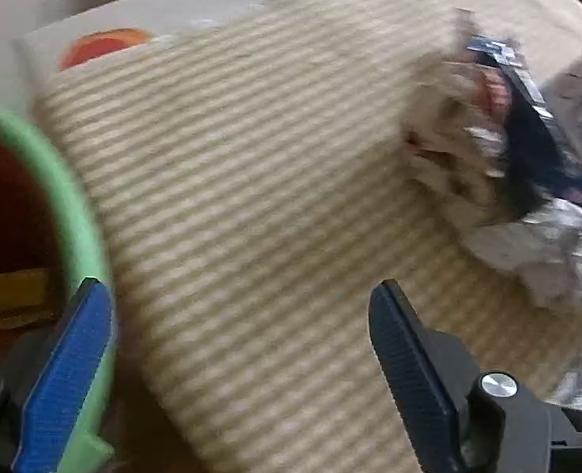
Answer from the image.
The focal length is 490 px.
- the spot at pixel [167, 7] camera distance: 12.1 in
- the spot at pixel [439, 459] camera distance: 3.0 in
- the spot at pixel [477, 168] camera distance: 9.5 in
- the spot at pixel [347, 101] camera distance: 11.8 in
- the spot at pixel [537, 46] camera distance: 14.7 in
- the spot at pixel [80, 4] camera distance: 22.3 in
